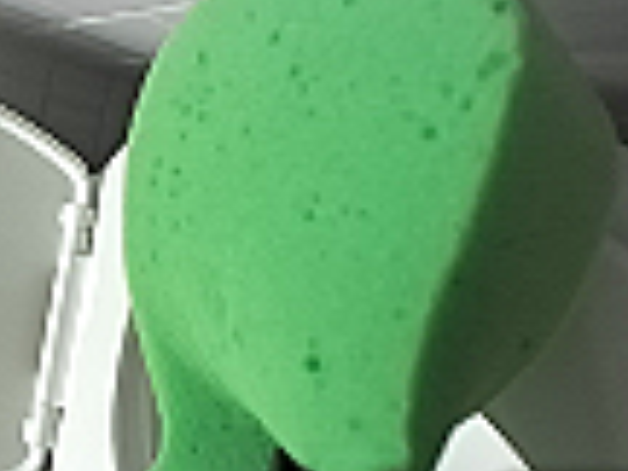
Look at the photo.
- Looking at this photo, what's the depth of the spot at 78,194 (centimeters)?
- 38.4 centimeters.
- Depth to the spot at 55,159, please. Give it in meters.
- 0.368 meters.
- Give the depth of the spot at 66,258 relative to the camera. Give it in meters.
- 0.377 meters.
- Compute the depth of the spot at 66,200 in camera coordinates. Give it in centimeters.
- 38.3 centimeters.
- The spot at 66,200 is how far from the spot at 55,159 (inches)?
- 1.3 inches.
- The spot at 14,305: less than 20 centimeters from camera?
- No.
